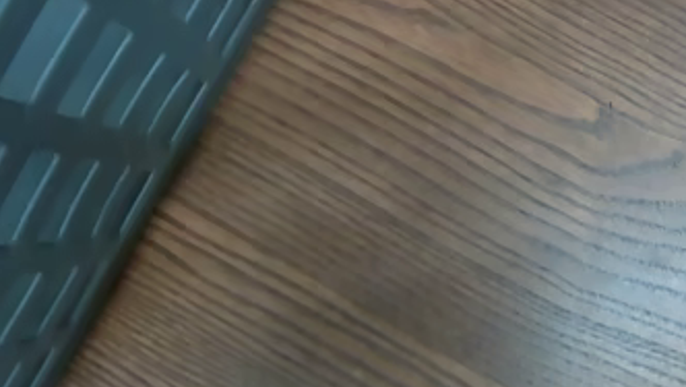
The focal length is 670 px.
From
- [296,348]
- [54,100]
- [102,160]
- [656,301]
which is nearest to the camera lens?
[54,100]

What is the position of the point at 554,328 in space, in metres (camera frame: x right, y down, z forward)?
(0.087, 0.055, 0.265)

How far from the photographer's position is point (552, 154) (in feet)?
0.894

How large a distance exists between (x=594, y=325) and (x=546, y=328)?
0.020m

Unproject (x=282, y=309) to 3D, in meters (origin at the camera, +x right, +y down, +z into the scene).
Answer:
(-0.025, 0.049, 0.287)

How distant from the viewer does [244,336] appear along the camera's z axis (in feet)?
0.948

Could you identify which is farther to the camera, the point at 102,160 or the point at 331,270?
the point at 331,270

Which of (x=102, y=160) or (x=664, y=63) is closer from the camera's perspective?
(x=102, y=160)

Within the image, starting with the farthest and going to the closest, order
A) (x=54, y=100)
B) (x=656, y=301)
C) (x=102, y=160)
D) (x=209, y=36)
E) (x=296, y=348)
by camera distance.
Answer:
(x=296, y=348) → (x=656, y=301) → (x=209, y=36) → (x=102, y=160) → (x=54, y=100)

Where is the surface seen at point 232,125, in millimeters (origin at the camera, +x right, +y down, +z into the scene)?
(-45, -28, 298)

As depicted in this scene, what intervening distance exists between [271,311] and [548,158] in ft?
0.435

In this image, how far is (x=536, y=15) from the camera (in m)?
0.279

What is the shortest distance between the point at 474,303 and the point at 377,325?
0.042 m

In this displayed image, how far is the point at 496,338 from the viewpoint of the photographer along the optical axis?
27.0 centimetres

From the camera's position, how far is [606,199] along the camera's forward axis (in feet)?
0.875

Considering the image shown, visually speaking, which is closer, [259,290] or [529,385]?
[529,385]

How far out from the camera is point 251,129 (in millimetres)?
296

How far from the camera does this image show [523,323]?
0.879 feet

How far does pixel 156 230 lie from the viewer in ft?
0.984

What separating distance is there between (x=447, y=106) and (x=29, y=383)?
0.189 meters

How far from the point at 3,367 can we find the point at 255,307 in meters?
0.096

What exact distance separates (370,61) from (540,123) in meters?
0.076

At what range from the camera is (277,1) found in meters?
0.299
